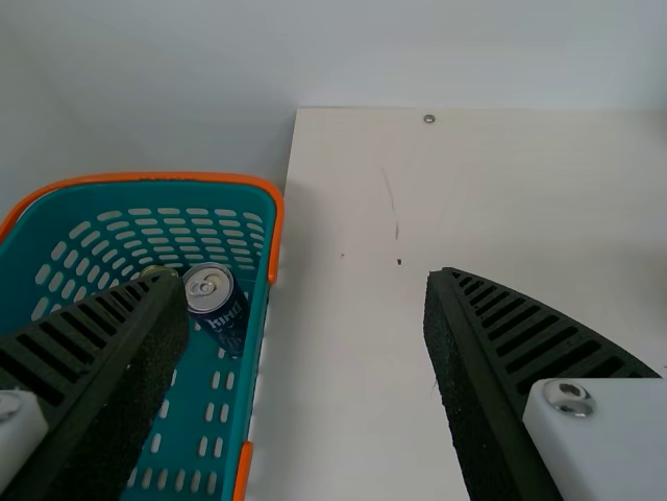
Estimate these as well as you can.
point (408, 34) observed depth: 44 cm
estimated depth of point (29, 39): 46 cm
far object point (602, 295) vs point (207, 123): point (207, 123)
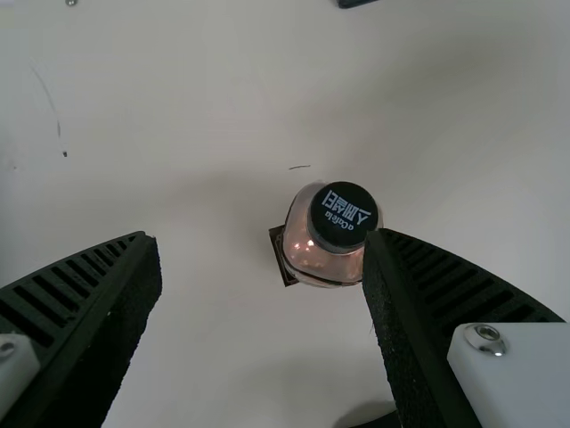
point (540, 286) observed depth: 35 cm
estimated depth of point (381, 144): 39 cm
far object point (16, 241) vs point (291, 54): point (291, 54)
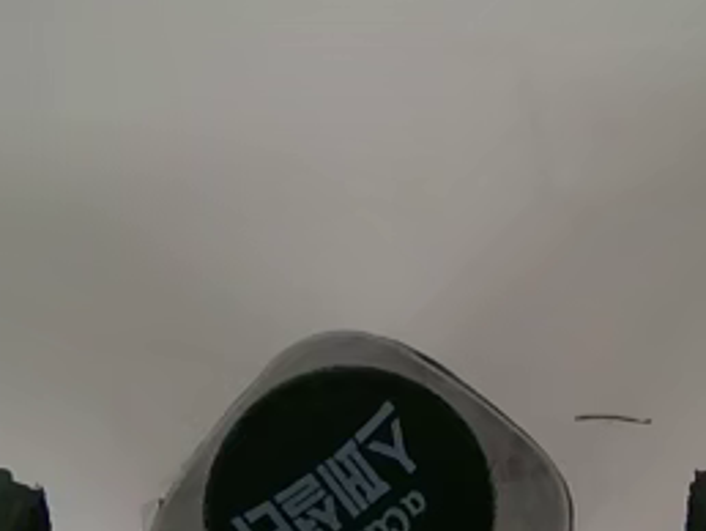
point (332, 203) observed depth: 33 cm
estimated depth of point (45, 75): 35 cm
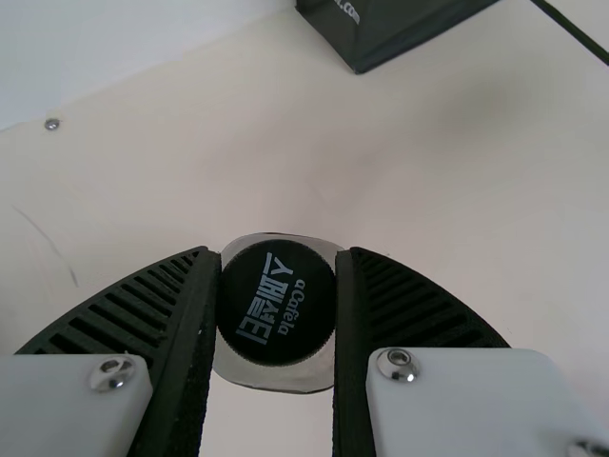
point (339, 99) observed depth: 42 cm
estimated depth of point (494, 290): 35 cm
